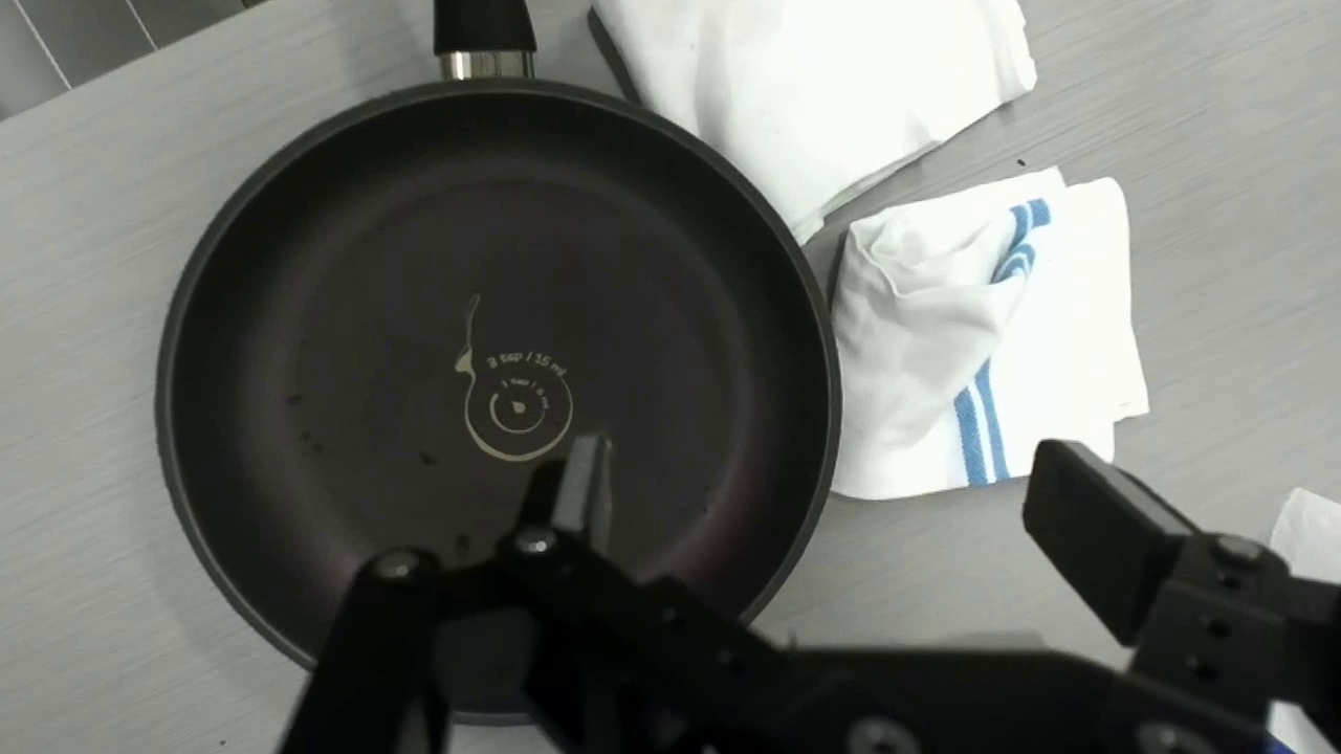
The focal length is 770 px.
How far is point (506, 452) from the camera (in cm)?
41.7
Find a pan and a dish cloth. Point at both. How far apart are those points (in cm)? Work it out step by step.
Pan: pixel (496, 279), depth ≈ 39.6 cm
Dish cloth: pixel (989, 359), depth ≈ 41.1 cm
Difference across the image ≈ 26.4 cm
Depth difference = 41.1 − 39.6 = 1.5 cm
Total distance = √(difference across the image² + depth difference²) = √(26.4² + 1.5²) = 26.4 cm
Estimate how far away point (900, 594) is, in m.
0.47
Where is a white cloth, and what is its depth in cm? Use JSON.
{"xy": [821, 87], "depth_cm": 37.4}
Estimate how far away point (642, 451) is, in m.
0.43
